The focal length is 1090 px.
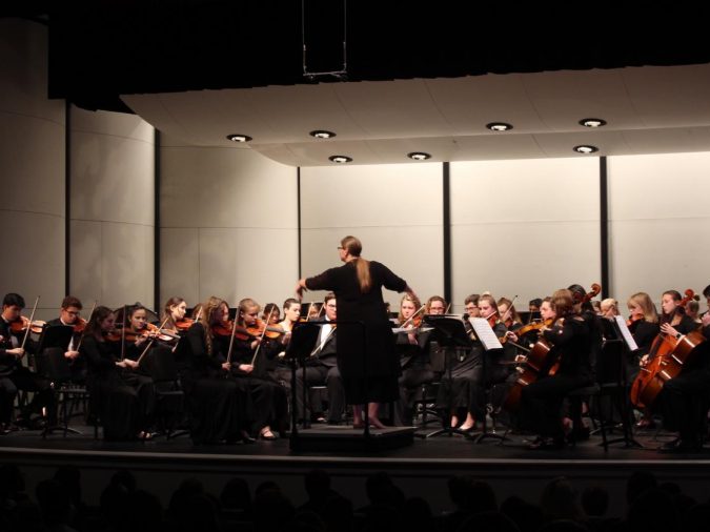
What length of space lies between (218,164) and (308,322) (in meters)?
6.43

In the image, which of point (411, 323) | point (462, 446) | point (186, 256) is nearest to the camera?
point (462, 446)

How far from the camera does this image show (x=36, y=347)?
31.2ft

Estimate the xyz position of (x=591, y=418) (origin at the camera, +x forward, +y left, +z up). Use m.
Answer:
(9.14, -2.00, -1.30)

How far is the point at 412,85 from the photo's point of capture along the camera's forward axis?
9.64 m

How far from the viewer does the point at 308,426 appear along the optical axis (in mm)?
9001

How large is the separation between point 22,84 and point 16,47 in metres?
0.38

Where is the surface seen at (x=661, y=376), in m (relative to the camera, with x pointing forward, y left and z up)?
(7.52, -2.13, -0.77)

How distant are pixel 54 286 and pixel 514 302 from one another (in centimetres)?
540

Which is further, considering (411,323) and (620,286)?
(620,286)

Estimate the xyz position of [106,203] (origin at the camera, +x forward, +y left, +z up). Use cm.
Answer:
(1260, 285, 72)

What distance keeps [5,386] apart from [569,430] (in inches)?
177

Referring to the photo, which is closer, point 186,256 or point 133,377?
point 133,377

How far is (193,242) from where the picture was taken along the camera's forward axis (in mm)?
13374

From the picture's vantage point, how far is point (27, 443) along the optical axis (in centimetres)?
806

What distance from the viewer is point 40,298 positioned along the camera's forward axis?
11721 mm

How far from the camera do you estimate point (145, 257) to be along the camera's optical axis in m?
13.2

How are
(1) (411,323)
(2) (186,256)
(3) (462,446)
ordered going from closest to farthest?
(3) (462,446) → (1) (411,323) → (2) (186,256)

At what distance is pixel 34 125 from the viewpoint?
1161 cm

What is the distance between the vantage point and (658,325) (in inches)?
354

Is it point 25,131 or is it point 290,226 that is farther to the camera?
point 290,226

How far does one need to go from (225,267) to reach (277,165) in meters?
1.43

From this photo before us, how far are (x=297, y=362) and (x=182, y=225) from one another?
3.98 m
